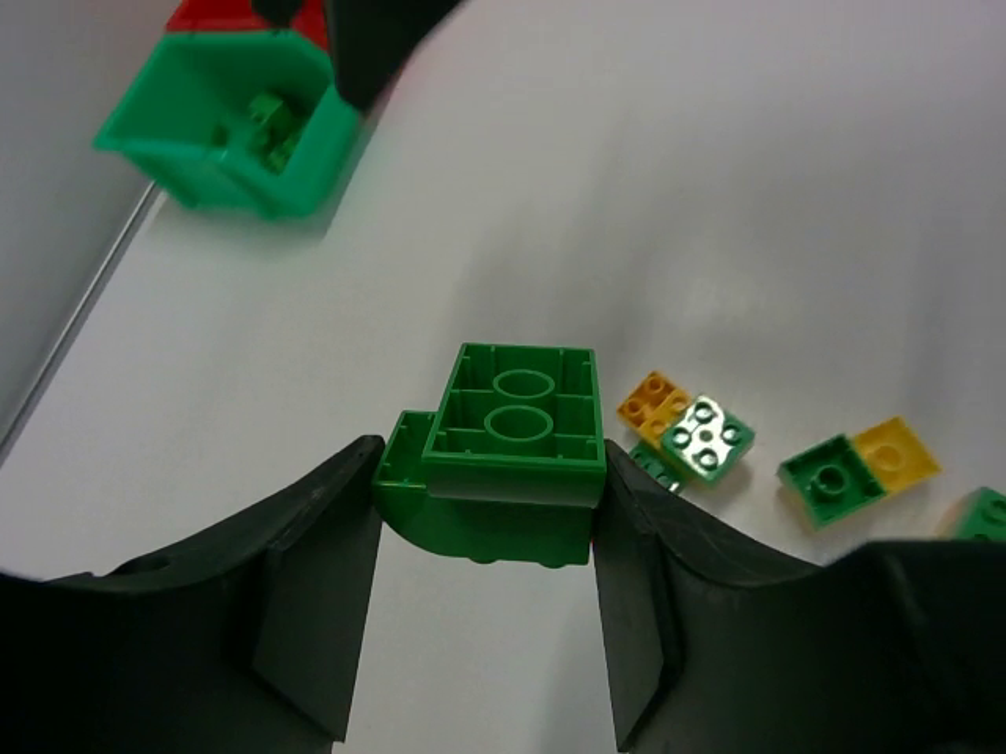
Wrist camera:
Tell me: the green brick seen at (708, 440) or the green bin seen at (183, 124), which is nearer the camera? green brick
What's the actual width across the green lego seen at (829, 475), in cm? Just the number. 3.0
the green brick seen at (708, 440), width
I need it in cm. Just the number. 3.2
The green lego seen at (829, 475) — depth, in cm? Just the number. 27.1
